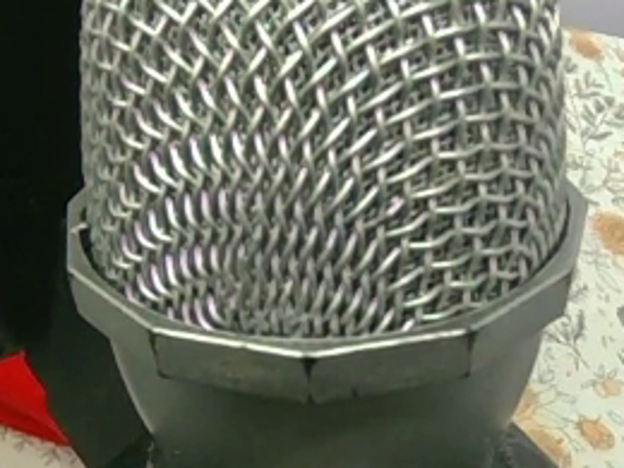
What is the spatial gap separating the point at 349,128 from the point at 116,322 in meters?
0.028

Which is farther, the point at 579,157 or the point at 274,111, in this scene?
the point at 579,157

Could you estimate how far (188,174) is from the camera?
8.8cm

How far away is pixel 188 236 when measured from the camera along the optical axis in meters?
0.089

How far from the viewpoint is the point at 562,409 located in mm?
537

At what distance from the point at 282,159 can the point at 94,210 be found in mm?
21

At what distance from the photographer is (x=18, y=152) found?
0.187 meters

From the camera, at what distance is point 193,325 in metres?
0.090

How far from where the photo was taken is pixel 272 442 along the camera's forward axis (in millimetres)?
95

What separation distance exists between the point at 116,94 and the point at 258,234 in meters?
0.018

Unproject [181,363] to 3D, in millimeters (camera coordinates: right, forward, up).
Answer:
(-11, 90, -11)

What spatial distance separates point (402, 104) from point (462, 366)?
2.3cm

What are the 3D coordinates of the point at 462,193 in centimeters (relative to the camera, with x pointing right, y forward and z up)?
(1.3, 8.7, 0.3)

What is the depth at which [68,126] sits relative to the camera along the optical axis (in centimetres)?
18.4

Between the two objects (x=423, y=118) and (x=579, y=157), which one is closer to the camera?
(x=423, y=118)

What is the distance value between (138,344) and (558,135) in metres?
0.042

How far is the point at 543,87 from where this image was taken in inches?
3.59

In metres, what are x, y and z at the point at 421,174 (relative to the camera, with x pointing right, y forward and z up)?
(0.009, 0.086, 0.005)

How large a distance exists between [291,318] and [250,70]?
0.82 inches

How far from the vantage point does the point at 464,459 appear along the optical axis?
102mm
